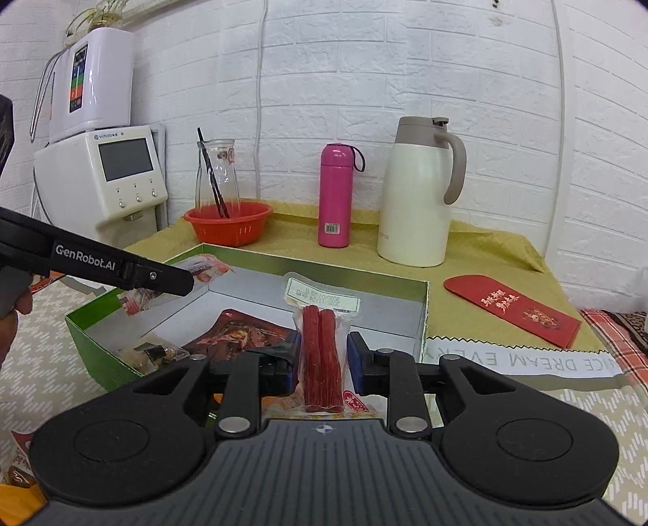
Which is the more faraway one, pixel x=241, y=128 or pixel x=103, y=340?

Pixel x=241, y=128

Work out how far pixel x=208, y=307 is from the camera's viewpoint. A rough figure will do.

Around 352 millimeters

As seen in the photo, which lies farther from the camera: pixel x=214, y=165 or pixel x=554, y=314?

Pixel x=214, y=165

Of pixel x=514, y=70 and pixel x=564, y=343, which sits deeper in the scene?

Pixel x=514, y=70

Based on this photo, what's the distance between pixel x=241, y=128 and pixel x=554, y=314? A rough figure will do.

Around 716 millimeters

